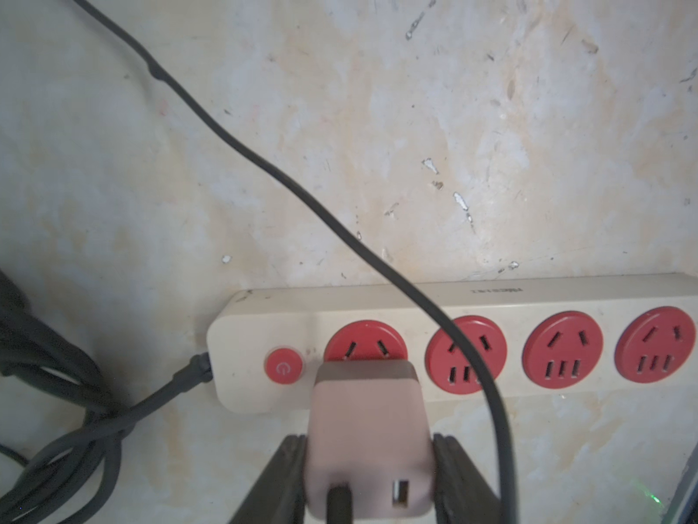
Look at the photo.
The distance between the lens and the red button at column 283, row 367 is 4.8 inches.
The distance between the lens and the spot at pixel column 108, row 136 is 4.8 inches.
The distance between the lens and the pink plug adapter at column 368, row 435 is 3.2 inches.
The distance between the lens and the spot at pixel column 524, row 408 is 6.6 inches.
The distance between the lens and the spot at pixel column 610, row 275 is 5.8 inches.
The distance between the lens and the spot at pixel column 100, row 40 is 4.5 inches.
